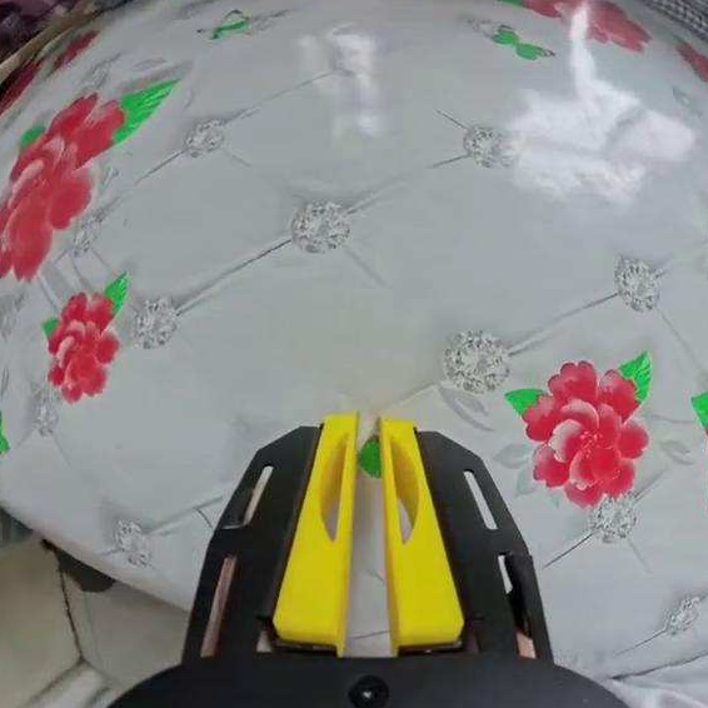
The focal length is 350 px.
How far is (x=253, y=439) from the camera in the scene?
0.532 ft

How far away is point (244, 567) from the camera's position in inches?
2.56

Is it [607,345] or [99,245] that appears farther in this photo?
[99,245]

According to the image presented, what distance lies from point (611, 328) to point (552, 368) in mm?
42

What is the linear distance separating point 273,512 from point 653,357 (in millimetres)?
189

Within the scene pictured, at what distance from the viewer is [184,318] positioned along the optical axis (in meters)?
0.181

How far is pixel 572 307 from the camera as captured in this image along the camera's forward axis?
15.4 cm

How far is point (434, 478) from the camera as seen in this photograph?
0.295ft

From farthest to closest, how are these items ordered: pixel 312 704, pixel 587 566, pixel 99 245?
pixel 99 245 > pixel 587 566 > pixel 312 704

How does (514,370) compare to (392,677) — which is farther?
(514,370)

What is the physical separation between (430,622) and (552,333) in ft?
0.465

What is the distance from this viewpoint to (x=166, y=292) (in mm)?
186

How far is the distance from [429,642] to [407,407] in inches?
4.31

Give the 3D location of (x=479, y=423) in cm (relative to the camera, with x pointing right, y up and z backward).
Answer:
(5.6, -3.0, -14.8)

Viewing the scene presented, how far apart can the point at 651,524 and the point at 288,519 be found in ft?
0.578

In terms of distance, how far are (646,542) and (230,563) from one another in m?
0.190

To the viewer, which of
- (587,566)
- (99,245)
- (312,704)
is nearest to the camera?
(312,704)

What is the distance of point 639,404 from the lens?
0.450 ft

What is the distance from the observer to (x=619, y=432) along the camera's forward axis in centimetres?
13.6

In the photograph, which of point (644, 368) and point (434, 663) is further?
point (644, 368)

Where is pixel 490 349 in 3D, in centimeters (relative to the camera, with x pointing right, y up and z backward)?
(6.3, 0.3, -15.5)

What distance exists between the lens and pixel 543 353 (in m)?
0.151

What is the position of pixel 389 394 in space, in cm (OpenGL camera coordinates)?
(1.6, -1.8, -15.8)
